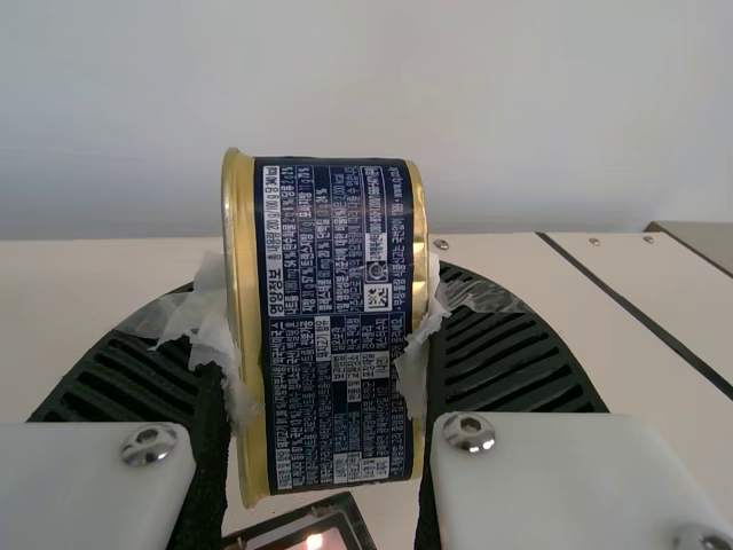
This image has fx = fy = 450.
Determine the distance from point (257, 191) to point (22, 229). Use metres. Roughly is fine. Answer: 0.29 metres.
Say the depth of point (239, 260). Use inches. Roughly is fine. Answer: 4 inches.
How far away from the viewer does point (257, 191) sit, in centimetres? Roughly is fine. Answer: 10 centimetres.
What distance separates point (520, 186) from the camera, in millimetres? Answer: 495 millimetres.
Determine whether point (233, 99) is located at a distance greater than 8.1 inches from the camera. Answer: Yep.
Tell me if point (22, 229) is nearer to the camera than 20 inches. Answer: Yep.
